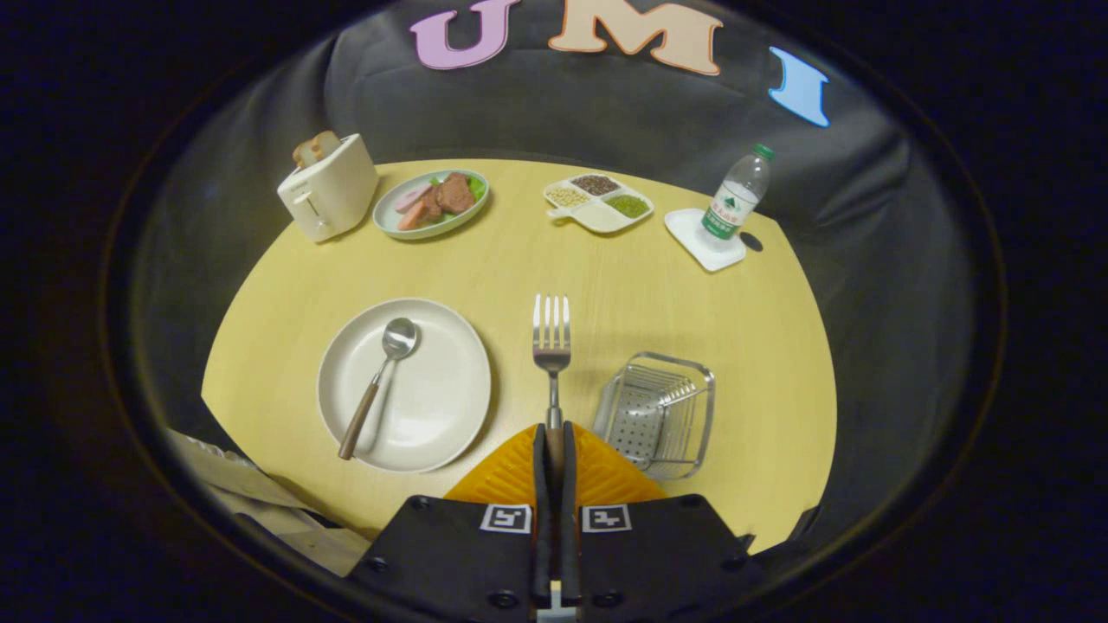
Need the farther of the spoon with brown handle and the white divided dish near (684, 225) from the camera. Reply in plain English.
That's the white divided dish.
